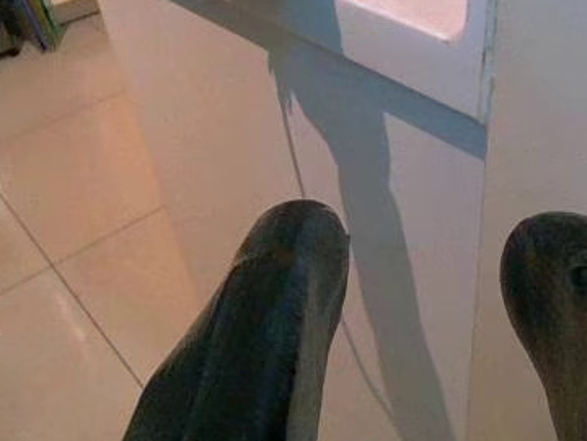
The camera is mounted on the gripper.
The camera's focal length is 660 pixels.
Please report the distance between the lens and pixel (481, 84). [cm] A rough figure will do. Approximately 29 centimeters.
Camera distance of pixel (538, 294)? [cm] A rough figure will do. Approximately 9 centimeters.
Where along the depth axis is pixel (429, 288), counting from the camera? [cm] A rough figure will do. Approximately 43 centimeters.
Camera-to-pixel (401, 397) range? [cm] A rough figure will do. Approximately 56 centimeters.
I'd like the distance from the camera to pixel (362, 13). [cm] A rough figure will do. Approximately 34 centimeters.
